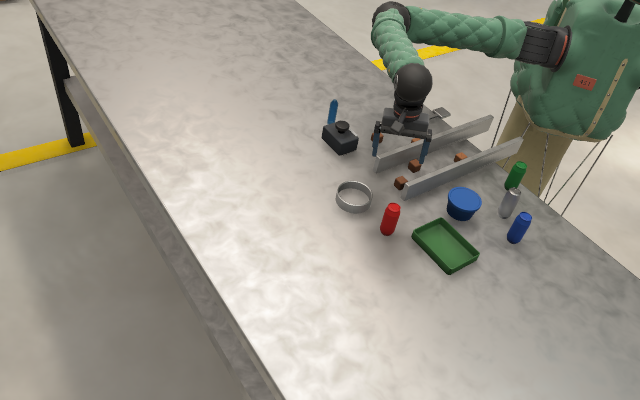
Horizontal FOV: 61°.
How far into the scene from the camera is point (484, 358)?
1202mm

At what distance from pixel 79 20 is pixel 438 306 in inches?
65.53

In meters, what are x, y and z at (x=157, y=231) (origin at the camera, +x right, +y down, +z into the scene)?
(-0.603, 0.117, 1.997)

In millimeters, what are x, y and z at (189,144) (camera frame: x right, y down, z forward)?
(-385, -164, 1589)

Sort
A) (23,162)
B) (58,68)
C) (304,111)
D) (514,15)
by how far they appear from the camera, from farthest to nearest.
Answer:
(514,15), (23,162), (58,68), (304,111)

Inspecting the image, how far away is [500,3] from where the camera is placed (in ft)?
16.449

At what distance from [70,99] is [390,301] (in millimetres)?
2032

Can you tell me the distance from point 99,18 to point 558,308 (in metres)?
1.856

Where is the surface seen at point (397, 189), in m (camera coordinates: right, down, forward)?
(0.226, -0.031, 1.568)

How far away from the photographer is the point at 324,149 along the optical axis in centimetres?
165.5

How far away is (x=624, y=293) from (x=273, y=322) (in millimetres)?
915

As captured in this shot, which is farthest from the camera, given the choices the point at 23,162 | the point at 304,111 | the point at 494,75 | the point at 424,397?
the point at 494,75

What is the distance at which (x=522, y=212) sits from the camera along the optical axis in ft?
4.683

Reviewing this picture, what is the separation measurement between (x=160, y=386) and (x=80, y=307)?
500mm

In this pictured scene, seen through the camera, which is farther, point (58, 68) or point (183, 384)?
point (58, 68)

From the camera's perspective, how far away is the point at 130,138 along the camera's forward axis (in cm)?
157.4

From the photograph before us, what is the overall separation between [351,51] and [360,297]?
116.6 cm

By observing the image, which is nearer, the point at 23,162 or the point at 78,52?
the point at 78,52

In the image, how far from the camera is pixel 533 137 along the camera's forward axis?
2259mm

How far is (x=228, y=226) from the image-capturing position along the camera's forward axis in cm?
138.1

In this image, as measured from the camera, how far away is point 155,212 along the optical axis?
206.2 cm

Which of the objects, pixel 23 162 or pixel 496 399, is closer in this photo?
pixel 496 399

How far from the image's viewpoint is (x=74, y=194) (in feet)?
8.650
